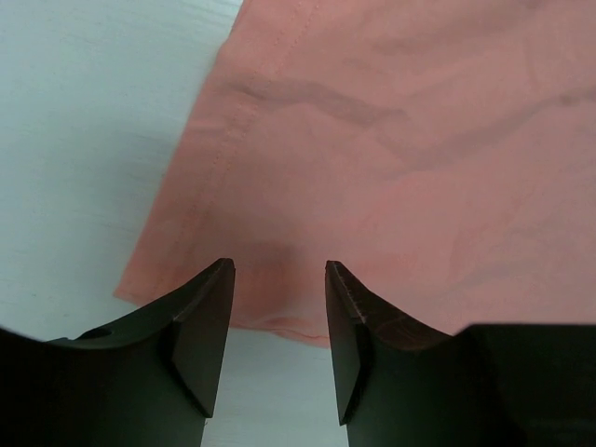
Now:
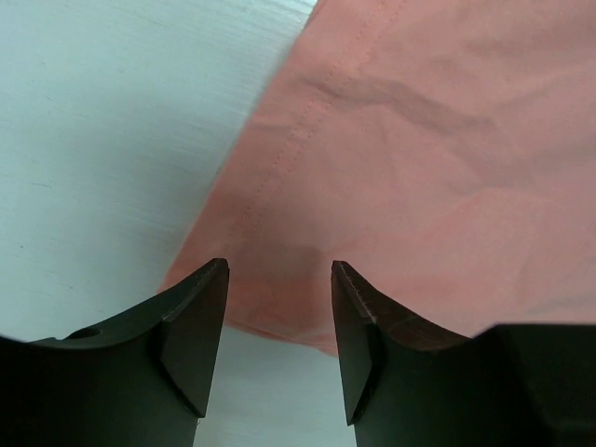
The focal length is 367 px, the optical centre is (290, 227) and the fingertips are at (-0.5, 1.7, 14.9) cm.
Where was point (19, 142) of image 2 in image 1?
out of view
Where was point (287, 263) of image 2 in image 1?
[237, 254]
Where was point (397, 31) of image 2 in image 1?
[310, 36]
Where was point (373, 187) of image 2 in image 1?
[307, 179]
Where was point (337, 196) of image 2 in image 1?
[275, 189]
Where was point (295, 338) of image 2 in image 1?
[252, 324]
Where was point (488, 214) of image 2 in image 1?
[416, 195]
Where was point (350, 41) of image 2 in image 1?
[268, 48]
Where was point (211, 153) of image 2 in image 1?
[156, 158]
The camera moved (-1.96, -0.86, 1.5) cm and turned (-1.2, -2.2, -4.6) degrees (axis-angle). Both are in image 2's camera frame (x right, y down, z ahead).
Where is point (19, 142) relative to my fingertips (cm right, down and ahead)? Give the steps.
Same point in image 1: out of view, so can't triangulate
Estimated depth ~ 14.7 cm
Right of the camera ~ -11.1 cm
Down from the camera ~ -3.5 cm
Offset = (right, down, depth) - fingertips = (-11.1, -3.5, 14.7) - (-0.5, 1.7, 14.9) = (-10.6, -5.2, -0.2) cm
Would the fingertips close on that exact spot? no
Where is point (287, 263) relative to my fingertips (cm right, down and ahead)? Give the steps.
Same point in image 1: (237, 254)
Lens distortion: small
Corrected for the turn = (237, 254) rotated by (1.2, 2.2, 4.6) degrees = (250, 242)
Parallax in x = 250 - 287 = -37 px
Pixels from centre = 250 - 290 = -40 px
Depth = (focal length * move right - pixels from centre * move ahead) / parallax = (367 * (-1.96) - (-40) * 1.5) / (-37) = (-719.32 - (-60)) / (-37) = -659.32 / (-37) = 17.8 cm
Right of the camera = (x - centre x) * depth / focal length = (287 - 290) * 17.8 / 367 = -0.1 cm
Down from the camera = (y - centre y) * depth / focal length = (263 - 227) * 17.8 / 367 = 1.7 cm
Offset = (right, down, depth) - fingertips = (-0.1, 1.7, 17.8) - (-0.5, 1.7, 14.9) = (0.4, 0.0, 2.9) cm
Would the fingertips close on that exact spot? no
